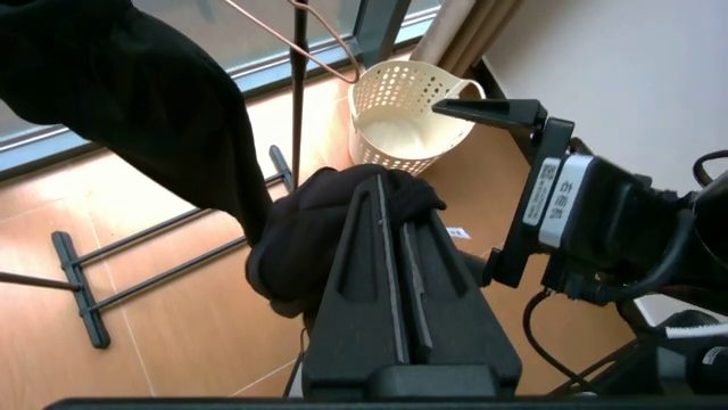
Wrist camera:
Operator: Figure out whether the surface at 185,212 or the surface at 491,145 is nearer the camera.
Robot: The surface at 491,145 and the surface at 185,212 differ in depth, and the closer of them is the surface at 185,212.
Operator: Of the surface at 568,38 and the surface at 381,120, which one is farther from the camera?
Robot: For the surface at 381,120 versus the surface at 568,38, the deeper object is the surface at 381,120.
Operator: Depth reading at the surface at 42,263?
Robot: The camera is separated from the surface at 42,263 by 1.22 meters.
Operator: How much distance lies between the surface at 42,263 and the surface at 381,120, point to point?
Robot: The surface at 42,263 and the surface at 381,120 sit about 1.35 meters from each other.
Operator: Calculate the distance from the surface at 245,79 to the surface at 568,38.
Robot: From the surface at 245,79 to the surface at 568,38 it is 1.25 meters.
Operator: How much distance separates the camera from the surface at 576,115?
Robot: The camera sees the surface at 576,115 at a depth of 1.41 meters.
Operator: Depth to the surface at 245,79, please.
Robot: The distance between the lens and the surface at 245,79 is 1.51 meters.
Operator: Not the pixel distance, the real one: how far is the surface at 491,145 from the surface at 576,115?
Robot: The distance of the surface at 491,145 from the surface at 576,115 is about 0.36 meters.
